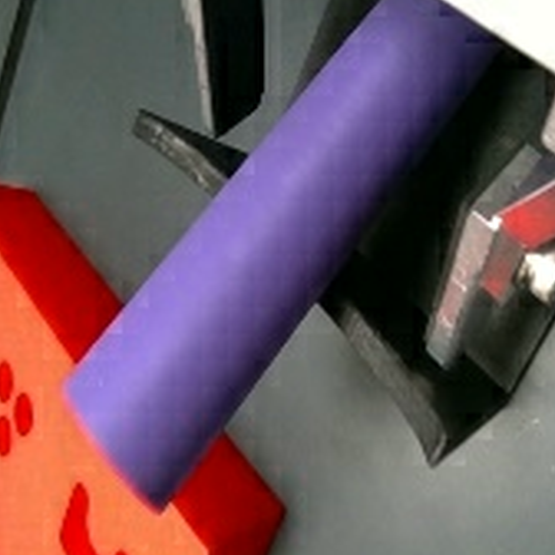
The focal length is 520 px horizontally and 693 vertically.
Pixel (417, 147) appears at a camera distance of 13.8 centimetres.
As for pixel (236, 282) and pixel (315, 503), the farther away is pixel (315, 503).
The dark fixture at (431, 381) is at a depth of 13.1 centimetres.
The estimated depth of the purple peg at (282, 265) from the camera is 12.0 centimetres.
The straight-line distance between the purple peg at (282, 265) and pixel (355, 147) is 2.9 centimetres.
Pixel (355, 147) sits 12.7 centimetres from the camera.
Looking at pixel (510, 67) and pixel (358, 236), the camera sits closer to pixel (358, 236).
